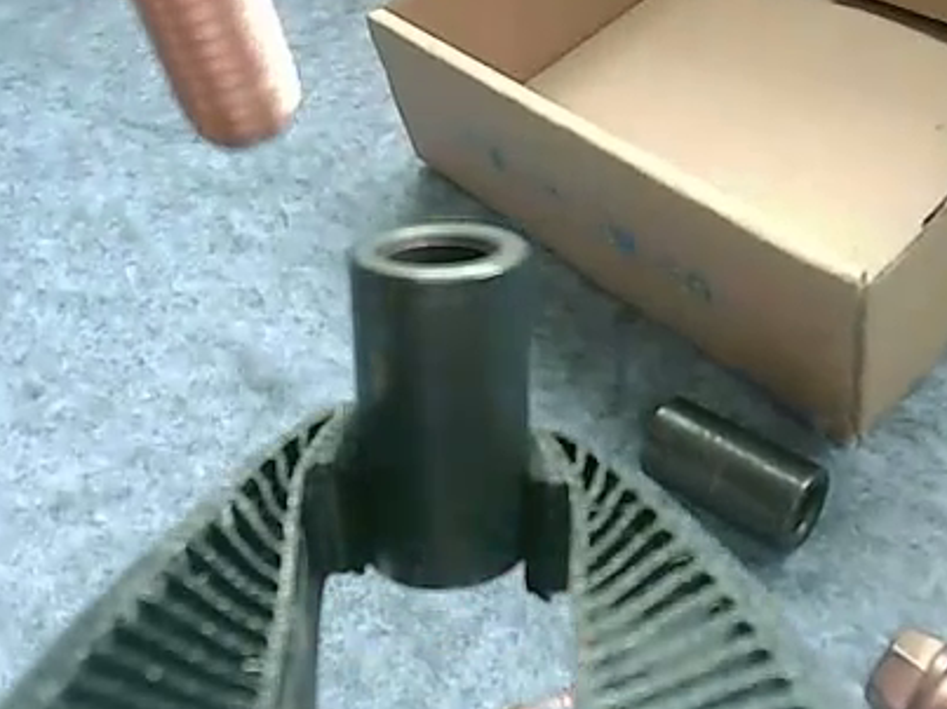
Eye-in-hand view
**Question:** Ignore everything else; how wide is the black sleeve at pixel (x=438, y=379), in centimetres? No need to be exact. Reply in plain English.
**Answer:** The black sleeve at pixel (x=438, y=379) has a width of 2 centimetres.

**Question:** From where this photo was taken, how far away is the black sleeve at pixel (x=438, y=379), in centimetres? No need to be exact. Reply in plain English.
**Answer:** In camera coordinates, the black sleeve at pixel (x=438, y=379) has a depth of 11 centimetres.

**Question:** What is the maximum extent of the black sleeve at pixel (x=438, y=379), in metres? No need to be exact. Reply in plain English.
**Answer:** Lengthwise, the black sleeve at pixel (x=438, y=379) comes in at around 0.04 metres.

